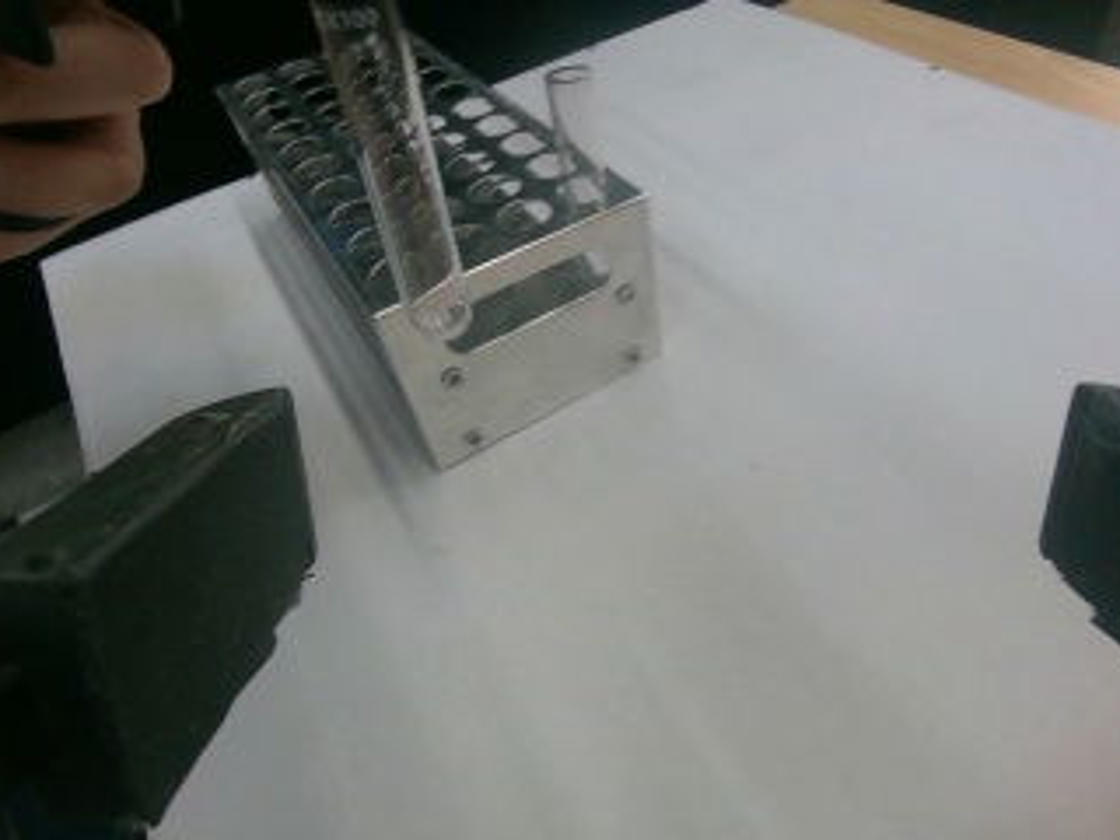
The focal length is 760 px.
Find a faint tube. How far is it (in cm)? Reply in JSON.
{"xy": [568, 78], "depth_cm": 24.3}
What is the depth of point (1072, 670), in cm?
20.5
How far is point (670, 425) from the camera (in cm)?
28.5
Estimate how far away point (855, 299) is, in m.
0.321
